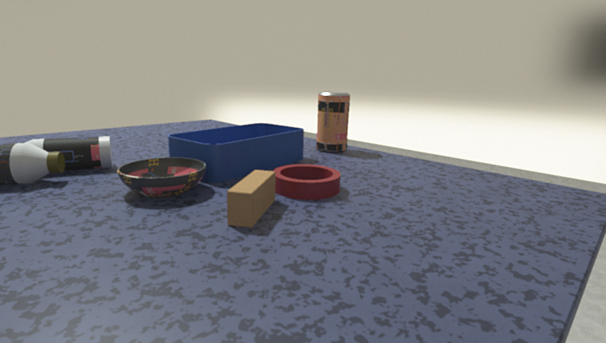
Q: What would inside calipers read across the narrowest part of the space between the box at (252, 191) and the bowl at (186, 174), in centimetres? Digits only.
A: 7.3
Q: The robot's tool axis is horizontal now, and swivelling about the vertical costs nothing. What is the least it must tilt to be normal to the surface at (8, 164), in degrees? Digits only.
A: 11
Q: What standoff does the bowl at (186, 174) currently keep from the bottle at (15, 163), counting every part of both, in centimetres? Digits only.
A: 9.6
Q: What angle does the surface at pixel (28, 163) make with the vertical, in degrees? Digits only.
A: 11
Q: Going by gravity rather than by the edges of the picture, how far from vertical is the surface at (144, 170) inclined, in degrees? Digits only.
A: 32
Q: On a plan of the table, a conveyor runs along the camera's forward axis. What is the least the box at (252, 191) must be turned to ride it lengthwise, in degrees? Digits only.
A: 11
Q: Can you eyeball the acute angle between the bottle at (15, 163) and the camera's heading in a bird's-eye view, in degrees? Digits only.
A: 75
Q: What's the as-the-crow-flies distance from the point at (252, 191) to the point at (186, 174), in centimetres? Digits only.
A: 19.2
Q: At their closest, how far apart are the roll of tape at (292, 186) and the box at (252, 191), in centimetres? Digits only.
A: 1.9
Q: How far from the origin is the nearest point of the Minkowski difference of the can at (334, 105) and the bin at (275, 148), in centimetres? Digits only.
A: 6.4
